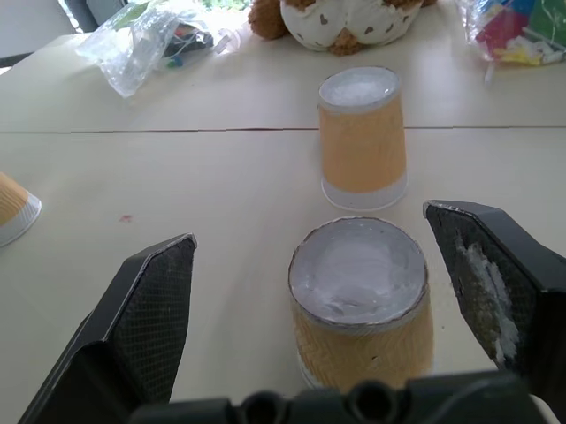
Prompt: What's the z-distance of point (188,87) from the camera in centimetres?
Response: The camera is 46.3 cm from point (188,87).

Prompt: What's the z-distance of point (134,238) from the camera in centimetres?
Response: The camera is 28.3 cm from point (134,238).

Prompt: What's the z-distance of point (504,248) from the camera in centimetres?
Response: The camera is 6.5 cm from point (504,248).

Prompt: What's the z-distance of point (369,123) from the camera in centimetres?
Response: The camera is 22.1 cm from point (369,123).

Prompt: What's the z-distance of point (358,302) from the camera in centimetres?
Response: The camera is 12.1 cm from point (358,302).

